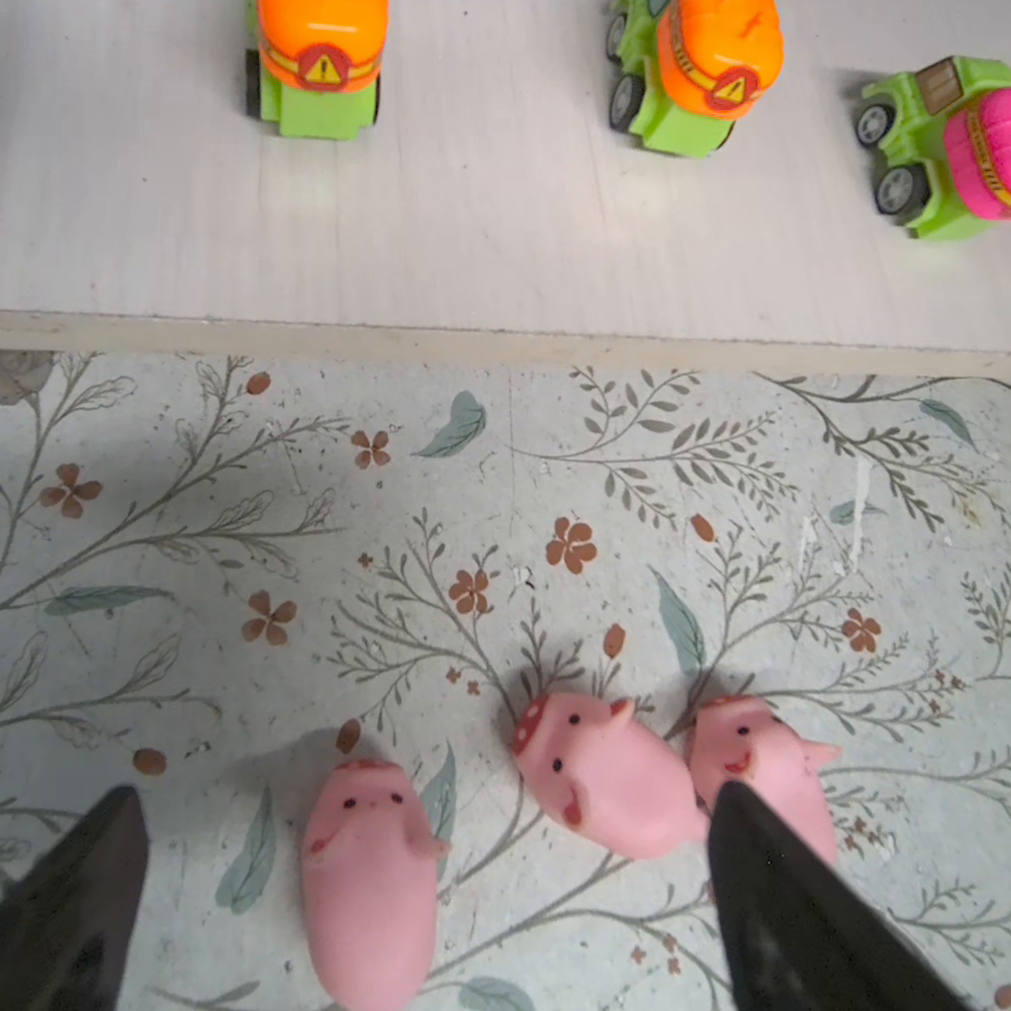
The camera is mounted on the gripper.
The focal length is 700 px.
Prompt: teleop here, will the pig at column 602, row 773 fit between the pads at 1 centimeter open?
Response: No

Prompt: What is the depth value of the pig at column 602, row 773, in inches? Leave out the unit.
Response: 6.8

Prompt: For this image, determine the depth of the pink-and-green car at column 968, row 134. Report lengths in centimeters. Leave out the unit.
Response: 18.1

